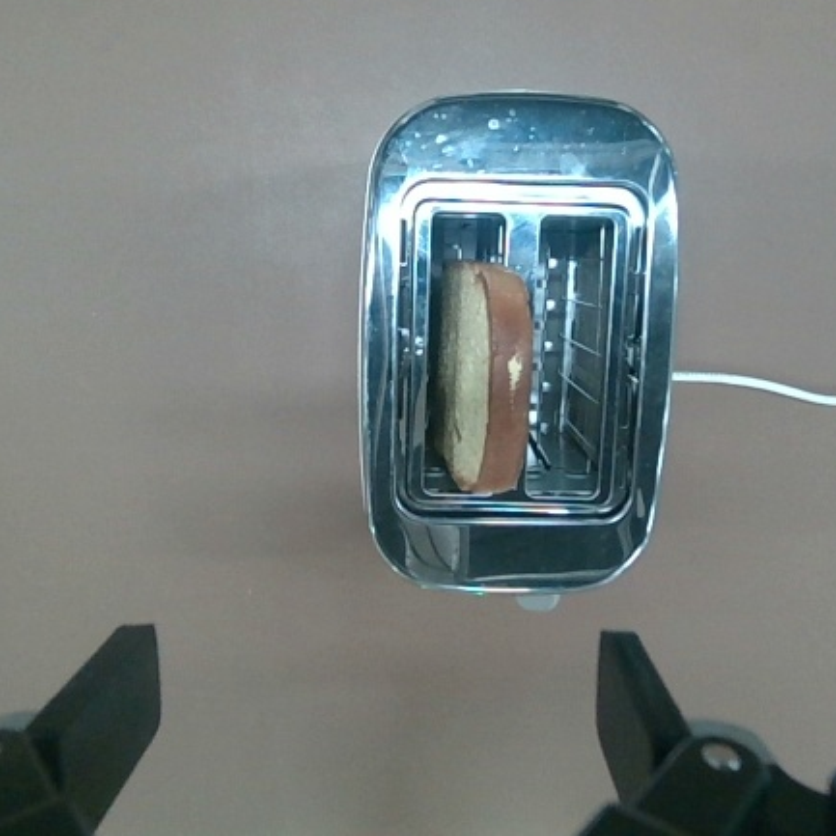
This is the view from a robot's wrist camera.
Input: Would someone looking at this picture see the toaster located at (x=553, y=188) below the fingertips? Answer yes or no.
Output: No
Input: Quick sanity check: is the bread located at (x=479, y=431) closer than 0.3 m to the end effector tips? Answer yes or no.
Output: Yes
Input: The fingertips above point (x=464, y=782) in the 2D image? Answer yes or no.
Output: Yes
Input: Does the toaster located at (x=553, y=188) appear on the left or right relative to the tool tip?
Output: right
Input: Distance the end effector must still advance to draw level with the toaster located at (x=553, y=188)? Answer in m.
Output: 0.202
